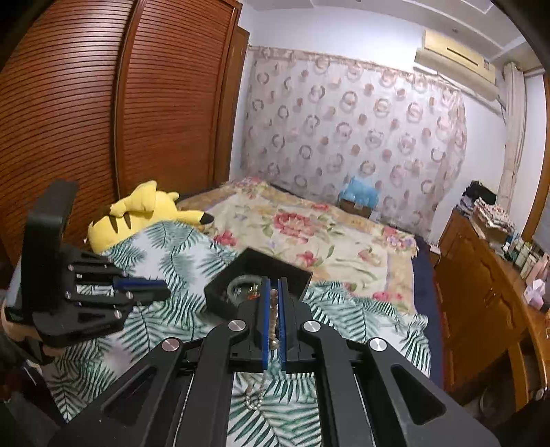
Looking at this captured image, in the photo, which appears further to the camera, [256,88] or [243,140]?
[243,140]

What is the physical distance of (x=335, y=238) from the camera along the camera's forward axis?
1136 millimetres

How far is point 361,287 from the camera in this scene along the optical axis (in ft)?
2.659

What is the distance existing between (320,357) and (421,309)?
96.5 centimetres

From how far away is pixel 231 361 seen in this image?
0.215ft

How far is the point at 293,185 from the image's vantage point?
223.9cm

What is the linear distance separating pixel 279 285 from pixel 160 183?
1183mm

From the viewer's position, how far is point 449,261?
1376mm

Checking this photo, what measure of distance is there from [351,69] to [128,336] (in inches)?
90.86

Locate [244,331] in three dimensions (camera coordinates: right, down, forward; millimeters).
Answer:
(-11, 39, 76)

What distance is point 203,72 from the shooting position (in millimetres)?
948

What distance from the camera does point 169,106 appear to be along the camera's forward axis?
2.883 ft

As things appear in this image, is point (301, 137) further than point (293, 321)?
Yes

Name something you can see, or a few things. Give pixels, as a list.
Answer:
- pearls (273,311)
- box (220,296)

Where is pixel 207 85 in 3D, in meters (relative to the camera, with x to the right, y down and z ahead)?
(-0.409, -0.909, 1.037)

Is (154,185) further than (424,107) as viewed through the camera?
No

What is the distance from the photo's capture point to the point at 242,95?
6.659ft

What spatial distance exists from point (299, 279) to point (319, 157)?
1.879m
